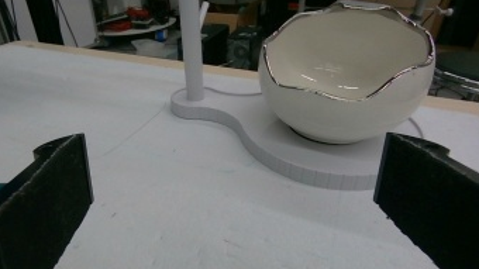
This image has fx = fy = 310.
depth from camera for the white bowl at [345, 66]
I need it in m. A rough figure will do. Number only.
0.31
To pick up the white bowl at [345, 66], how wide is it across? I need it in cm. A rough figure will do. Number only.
13
